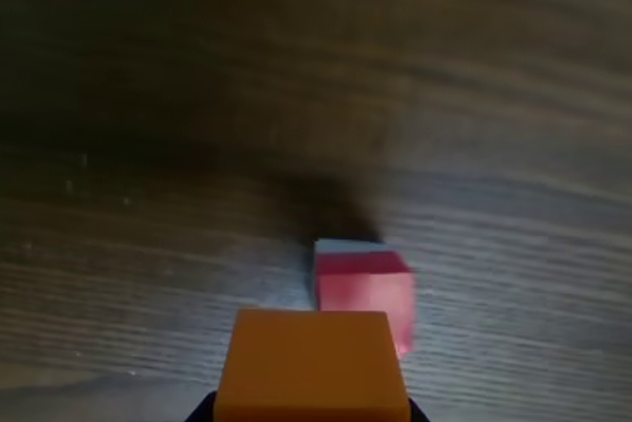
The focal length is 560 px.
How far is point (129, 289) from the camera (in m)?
0.20
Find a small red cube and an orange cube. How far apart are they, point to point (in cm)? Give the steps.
Small red cube: pixel (365, 294), depth ≈ 15.2 cm
Orange cube: pixel (311, 403), depth ≈ 7.4 cm
Gap in the image plane ≈ 1.6 cm
Depth gap = 15.2 - 7.4 = 7.8 cm
Distance = √(gap in the image plane² + depth gap²) = √(1.6² + 7.8²) = 8.0 cm
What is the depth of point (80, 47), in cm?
19.0
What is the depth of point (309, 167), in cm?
19.9
